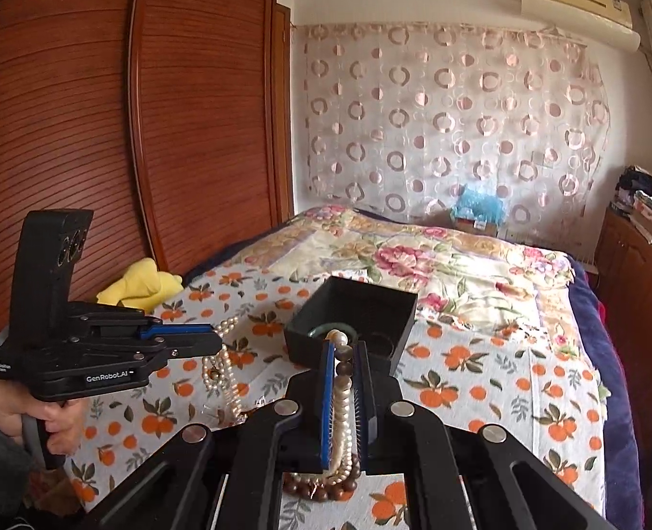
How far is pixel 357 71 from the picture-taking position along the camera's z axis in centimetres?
182.8

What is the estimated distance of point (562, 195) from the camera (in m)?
1.477

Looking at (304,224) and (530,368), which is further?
(304,224)

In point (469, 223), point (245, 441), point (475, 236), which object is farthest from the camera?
point (469, 223)

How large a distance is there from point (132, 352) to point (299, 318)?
0.741 ft

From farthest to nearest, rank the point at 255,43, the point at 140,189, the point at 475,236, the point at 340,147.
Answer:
the point at 340,147 > the point at 475,236 > the point at 255,43 > the point at 140,189

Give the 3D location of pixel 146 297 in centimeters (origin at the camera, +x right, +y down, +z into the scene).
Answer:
(-46.8, 7.8, 66.7)

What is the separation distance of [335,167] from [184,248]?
152.8 cm

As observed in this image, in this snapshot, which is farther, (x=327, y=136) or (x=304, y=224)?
(x=327, y=136)

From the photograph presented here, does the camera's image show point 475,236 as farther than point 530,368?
Yes

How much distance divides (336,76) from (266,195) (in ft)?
4.042

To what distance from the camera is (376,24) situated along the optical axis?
5.223ft

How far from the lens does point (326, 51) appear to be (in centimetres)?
184.8

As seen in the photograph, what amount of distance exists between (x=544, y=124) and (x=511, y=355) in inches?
74.09

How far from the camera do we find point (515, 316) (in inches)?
31.73

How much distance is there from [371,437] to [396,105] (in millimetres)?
2168

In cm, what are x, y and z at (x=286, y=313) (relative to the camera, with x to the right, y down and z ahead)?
(-6.0, 7.2, 44.1)

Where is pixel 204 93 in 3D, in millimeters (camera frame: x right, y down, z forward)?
(-471, -654, 927)

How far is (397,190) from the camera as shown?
2.109m

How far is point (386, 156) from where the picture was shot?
2035mm

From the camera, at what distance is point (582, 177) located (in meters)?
1.348

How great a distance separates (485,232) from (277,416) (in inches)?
75.95

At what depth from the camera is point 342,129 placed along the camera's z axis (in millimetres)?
2088
